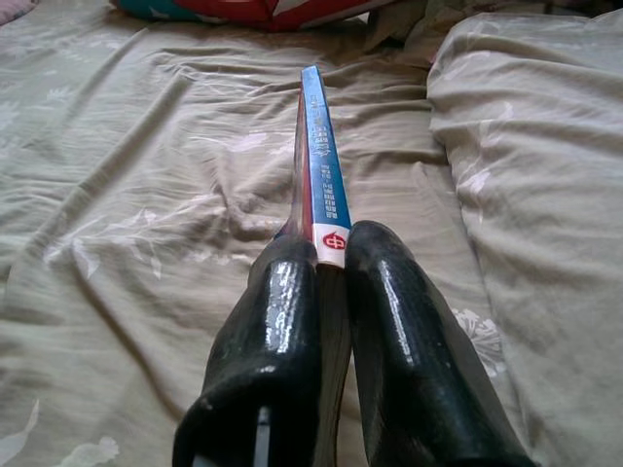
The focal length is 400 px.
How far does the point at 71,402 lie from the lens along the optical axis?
255 millimetres

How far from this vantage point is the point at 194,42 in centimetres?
78.8

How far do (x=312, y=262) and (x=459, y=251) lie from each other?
303 millimetres

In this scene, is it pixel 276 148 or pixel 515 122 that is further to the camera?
pixel 276 148

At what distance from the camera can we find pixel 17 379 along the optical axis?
0.876 feet

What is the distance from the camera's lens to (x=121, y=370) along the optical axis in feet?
0.89

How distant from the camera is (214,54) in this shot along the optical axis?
2.394ft

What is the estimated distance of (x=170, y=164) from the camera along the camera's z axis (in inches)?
18.38

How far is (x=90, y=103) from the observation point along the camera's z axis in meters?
0.60

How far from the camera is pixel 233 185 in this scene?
0.43 m

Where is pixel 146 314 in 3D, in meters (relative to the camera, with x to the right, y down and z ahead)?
(-0.127, 0.067, 0.303)

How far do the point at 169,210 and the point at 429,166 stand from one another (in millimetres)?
297

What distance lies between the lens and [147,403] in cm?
25.5

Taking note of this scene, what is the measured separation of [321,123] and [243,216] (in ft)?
0.74

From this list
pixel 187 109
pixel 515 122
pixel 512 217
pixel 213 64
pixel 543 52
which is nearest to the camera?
pixel 512 217

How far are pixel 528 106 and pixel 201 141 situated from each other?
0.38 metres

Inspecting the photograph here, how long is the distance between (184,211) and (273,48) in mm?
494

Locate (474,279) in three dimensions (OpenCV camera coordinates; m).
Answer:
(0.136, 0.041, 0.314)

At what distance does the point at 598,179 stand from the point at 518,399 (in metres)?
0.16

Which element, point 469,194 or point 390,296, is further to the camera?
point 469,194

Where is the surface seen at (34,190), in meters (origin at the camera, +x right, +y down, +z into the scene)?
(-0.308, -0.044, 0.435)

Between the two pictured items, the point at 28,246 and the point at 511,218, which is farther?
the point at 28,246

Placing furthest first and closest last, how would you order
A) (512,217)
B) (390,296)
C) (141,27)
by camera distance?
(141,27) > (512,217) > (390,296)
